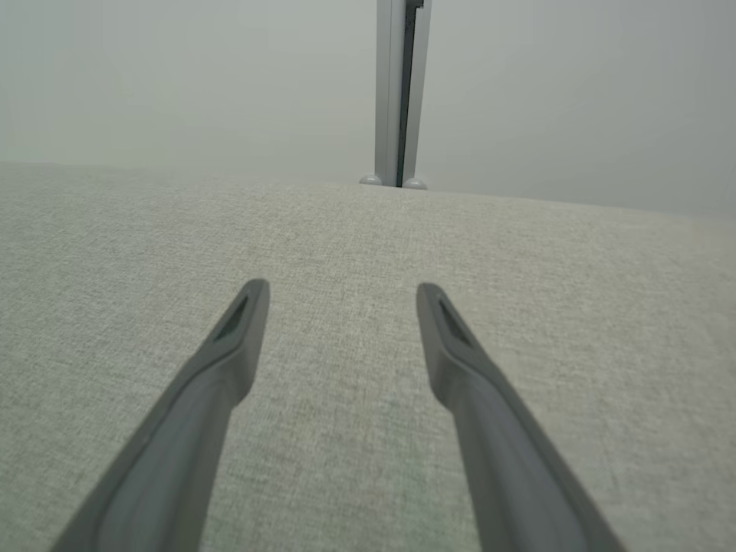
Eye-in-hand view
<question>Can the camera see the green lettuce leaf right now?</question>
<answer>no</answer>
<question>How far back from the lens is the spot at pixel (316, 470)? (Unit: millimeters) Roughly is fine. Don't use digits.</question>
<answer>one hundred seventeen millimetres</answer>
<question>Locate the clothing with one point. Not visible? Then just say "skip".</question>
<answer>skip</answer>
<question>Locate the grey post with one point. Not visible? Then just say "skip".</question>
<answer>(401, 93)</answer>
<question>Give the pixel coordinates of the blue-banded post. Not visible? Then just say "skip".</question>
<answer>skip</answer>
